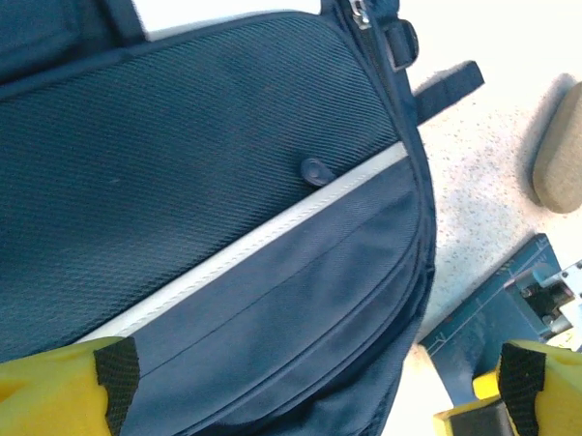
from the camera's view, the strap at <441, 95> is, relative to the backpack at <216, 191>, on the right.
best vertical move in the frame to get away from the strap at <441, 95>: down
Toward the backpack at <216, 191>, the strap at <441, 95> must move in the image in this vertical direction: down.
